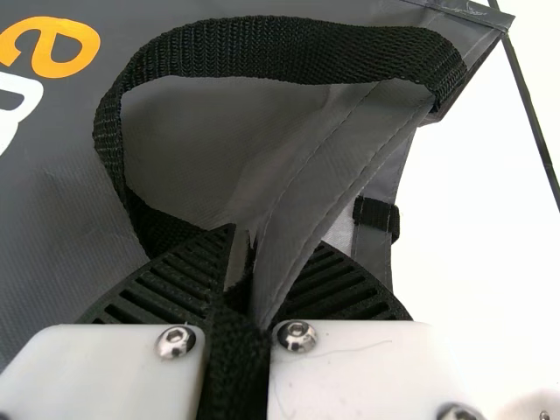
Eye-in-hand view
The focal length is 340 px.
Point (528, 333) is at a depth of 33.4 cm.
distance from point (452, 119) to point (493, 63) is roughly 12.4 cm
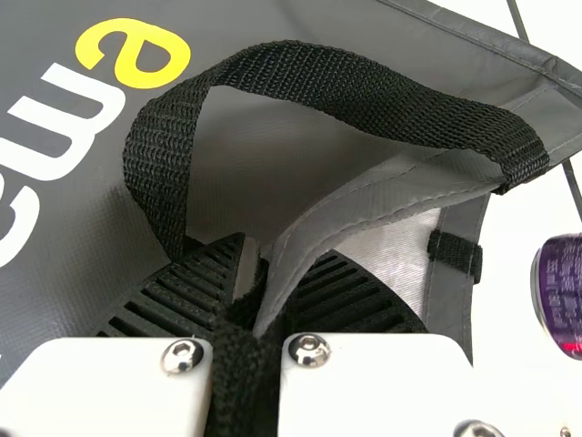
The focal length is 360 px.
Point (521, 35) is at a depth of 47.4 cm.
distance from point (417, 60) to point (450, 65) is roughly 3.3 cm
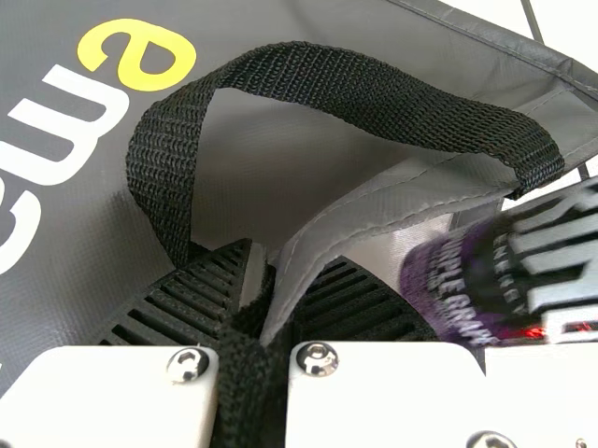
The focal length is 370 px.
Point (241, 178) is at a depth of 22.6 cm.
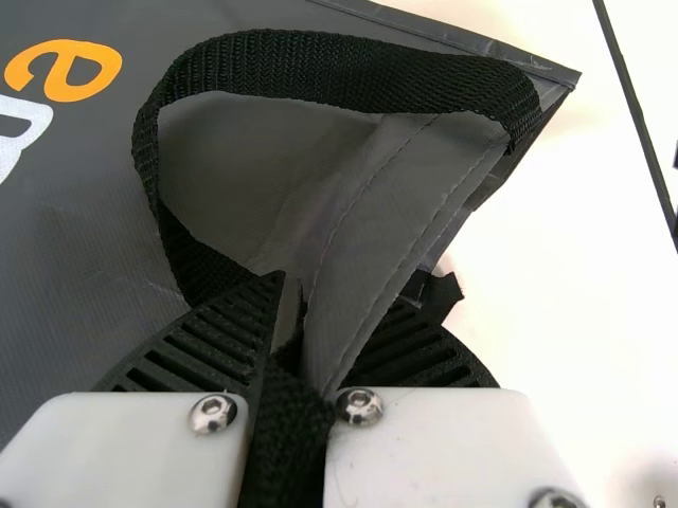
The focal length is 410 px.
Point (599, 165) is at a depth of 42.1 cm.
